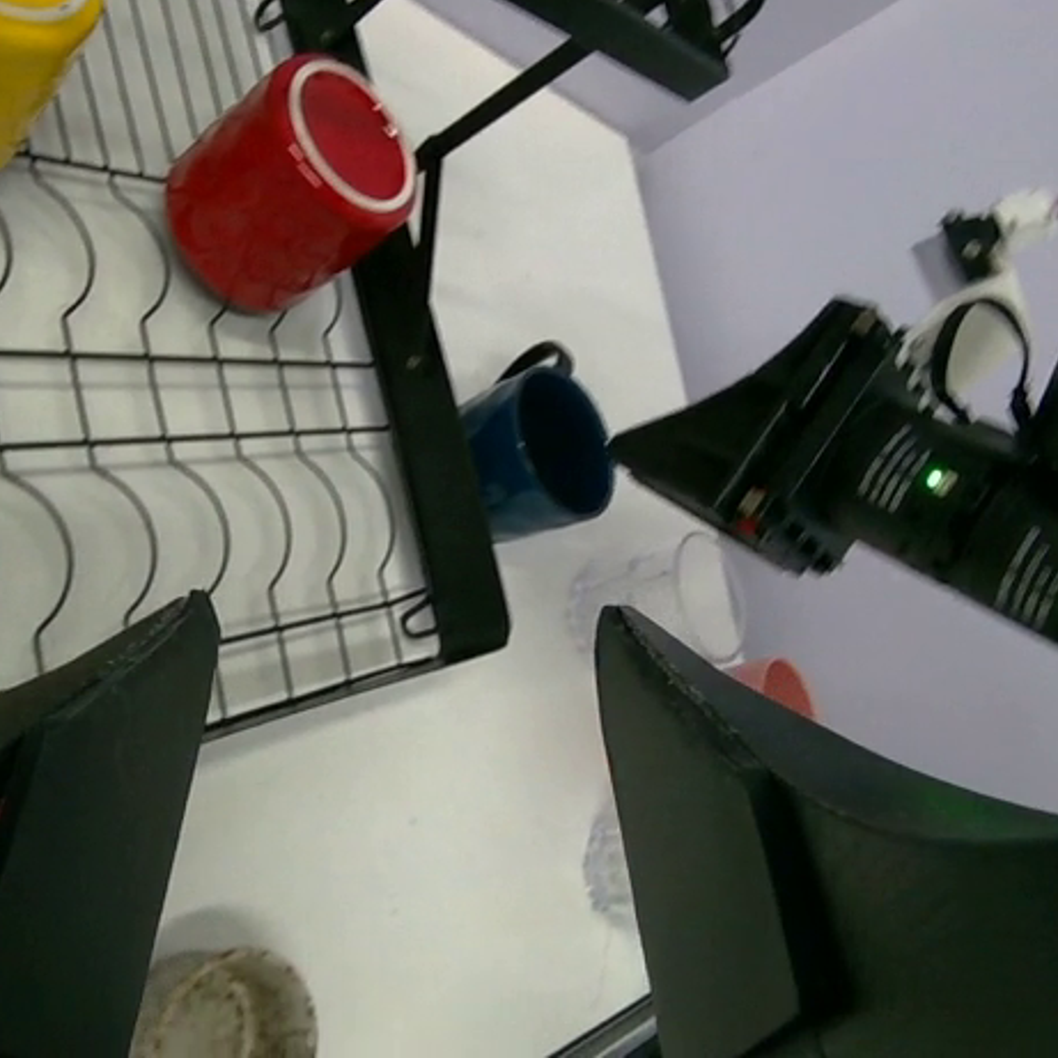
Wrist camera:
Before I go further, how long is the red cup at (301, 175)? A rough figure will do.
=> around 113 mm
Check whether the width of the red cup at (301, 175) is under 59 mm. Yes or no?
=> no
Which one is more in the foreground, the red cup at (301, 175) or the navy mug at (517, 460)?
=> the red cup
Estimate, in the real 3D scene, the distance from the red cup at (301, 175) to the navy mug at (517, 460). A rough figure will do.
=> around 178 mm
